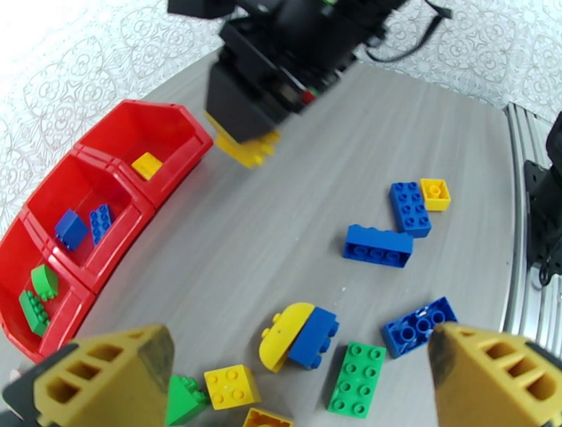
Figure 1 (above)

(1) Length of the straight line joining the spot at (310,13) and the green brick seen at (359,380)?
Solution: 24.9 centimetres
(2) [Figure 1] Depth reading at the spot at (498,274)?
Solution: 25.4 centimetres
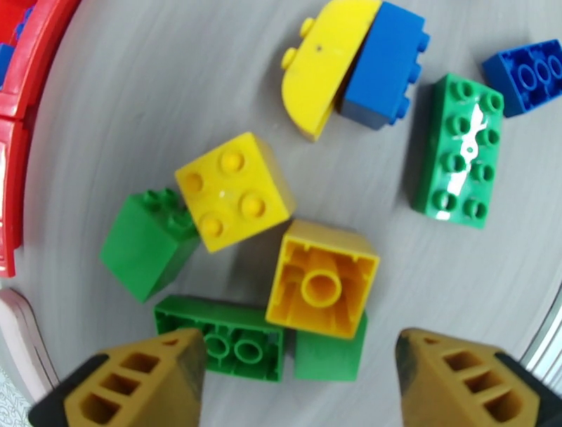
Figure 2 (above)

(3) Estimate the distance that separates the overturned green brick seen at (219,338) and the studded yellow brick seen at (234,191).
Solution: 7.1 centimetres
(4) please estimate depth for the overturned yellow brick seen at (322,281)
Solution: 10.3 centimetres
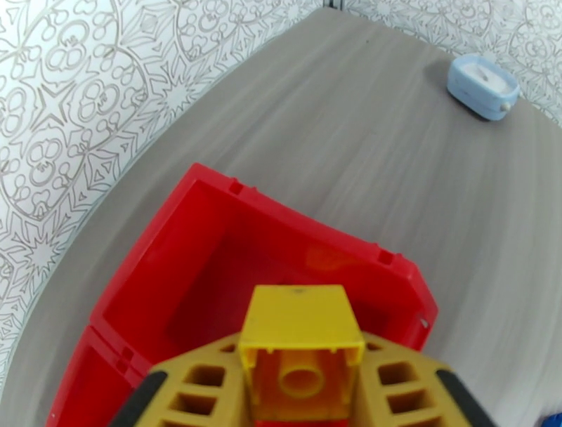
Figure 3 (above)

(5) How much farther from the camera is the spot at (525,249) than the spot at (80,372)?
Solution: 10.3 centimetres
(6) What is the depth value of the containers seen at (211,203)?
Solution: 18.5 centimetres
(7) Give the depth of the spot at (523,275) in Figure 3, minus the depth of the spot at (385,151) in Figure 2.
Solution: 7.6 centimetres
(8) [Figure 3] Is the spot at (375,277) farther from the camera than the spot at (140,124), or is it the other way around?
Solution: the spot at (140,124)
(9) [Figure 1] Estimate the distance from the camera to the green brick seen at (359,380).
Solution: 19.4 centimetres
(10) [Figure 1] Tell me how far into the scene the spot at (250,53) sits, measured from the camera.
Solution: 13.4 centimetres
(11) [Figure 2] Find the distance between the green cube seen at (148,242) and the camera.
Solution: 11.0 centimetres
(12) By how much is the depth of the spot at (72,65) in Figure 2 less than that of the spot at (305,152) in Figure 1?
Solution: 24.5 centimetres
